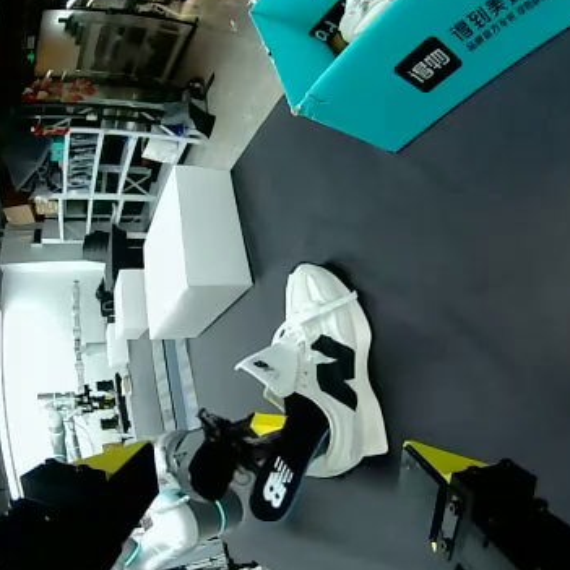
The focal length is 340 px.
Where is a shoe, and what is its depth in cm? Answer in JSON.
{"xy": [314, 361], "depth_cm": 40.6}
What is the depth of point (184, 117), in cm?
289.1
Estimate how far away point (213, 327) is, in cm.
87.1
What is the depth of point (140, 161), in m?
3.872
